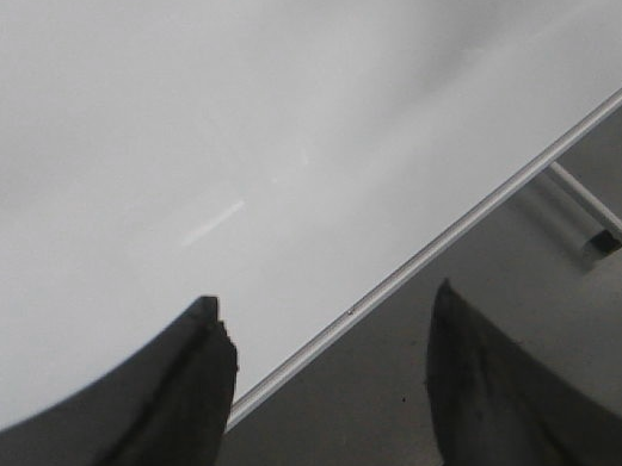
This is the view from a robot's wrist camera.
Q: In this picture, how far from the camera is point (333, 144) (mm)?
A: 379 mm
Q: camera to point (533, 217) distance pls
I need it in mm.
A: 1263 mm
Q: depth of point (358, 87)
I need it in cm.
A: 37.0 cm
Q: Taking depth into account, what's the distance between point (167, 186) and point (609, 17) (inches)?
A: 15.4 in
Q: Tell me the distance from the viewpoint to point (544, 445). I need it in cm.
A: 7.3 cm
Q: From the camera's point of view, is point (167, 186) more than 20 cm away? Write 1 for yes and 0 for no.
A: 1
